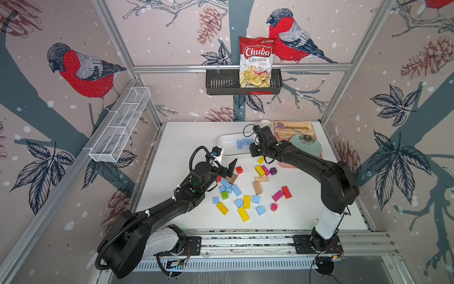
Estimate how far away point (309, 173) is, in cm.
54.9
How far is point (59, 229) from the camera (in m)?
0.573
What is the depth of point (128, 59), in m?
0.887
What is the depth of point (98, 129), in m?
0.706
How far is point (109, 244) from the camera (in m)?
0.387
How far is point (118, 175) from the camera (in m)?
0.848
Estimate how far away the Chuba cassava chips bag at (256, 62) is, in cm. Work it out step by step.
Actual span ≈ 16.6 cm
Opposite edges: (239, 61), (272, 62)
Span in the image = sqrt((272 - 239)^2 + (62 - 61)^2) = 33 px
Focal length ≈ 170 px
Distance = focal length * actual span / span in the image = 170 * 16.6 / 33 = 85.5 cm
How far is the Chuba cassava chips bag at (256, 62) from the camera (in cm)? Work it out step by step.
Actual span ≈ 23.9 cm
Opposite edges: (255, 87), (257, 37)
Span in the image = sqrt((257 - 255)^2 + (87 - 37)^2) = 50 px
Distance = focal length * actual span / span in the image = 170 * 23.9 / 50 = 81.3 cm
